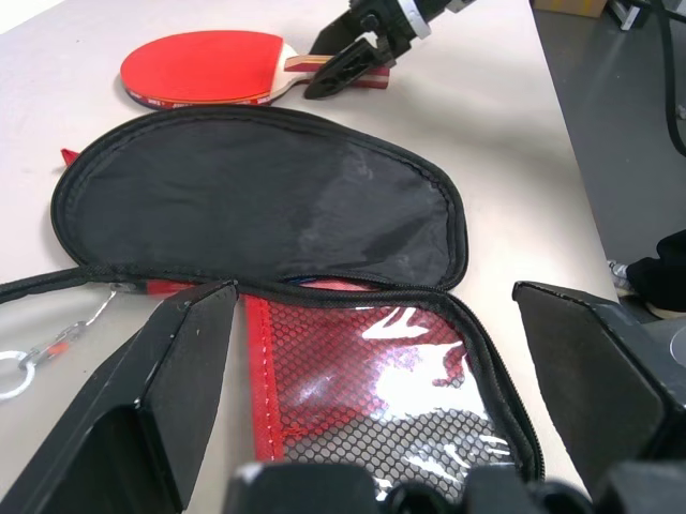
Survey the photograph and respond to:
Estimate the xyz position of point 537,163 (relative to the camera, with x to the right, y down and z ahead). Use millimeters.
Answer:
(152, -75, 329)

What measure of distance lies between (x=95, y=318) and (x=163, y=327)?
0.175 metres

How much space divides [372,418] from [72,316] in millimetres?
158

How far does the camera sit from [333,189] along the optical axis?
289 millimetres

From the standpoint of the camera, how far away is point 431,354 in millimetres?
209

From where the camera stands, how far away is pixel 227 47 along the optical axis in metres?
0.433

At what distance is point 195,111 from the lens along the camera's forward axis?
0.336 metres

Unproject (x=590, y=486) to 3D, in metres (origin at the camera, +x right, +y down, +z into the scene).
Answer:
(0.043, 0.040, 0.073)

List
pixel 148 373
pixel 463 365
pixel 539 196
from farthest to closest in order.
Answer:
pixel 539 196
pixel 463 365
pixel 148 373

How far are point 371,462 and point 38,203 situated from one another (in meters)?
0.265

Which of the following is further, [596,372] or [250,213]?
[250,213]

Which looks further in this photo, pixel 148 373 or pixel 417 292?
pixel 417 292

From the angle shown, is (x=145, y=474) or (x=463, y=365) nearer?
(x=145, y=474)

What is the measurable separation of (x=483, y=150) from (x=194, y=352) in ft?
1.039

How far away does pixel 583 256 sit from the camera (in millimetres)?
266

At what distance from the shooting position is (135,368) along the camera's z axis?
63 mm

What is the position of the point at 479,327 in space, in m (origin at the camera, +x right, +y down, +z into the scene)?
(0.069, 0.035, 0.215)

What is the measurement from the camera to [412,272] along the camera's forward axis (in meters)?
0.244

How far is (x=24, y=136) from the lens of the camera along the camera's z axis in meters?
0.328

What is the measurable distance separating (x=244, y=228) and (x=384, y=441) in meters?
0.149

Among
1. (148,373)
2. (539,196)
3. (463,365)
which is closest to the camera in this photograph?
(148,373)

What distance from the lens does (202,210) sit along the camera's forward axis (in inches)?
10.73

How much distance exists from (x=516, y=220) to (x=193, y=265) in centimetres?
21.0
